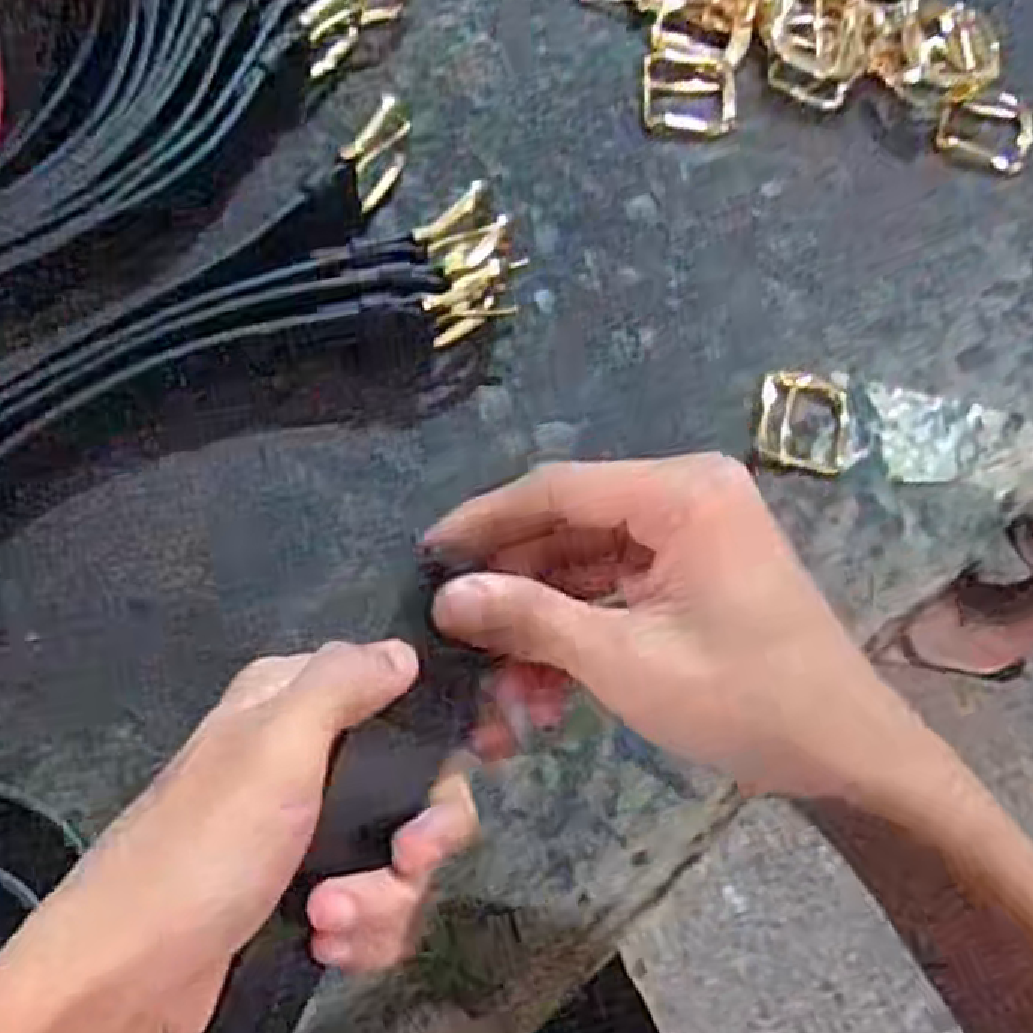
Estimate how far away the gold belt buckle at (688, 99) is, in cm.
51.8
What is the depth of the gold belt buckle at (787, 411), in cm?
46.1
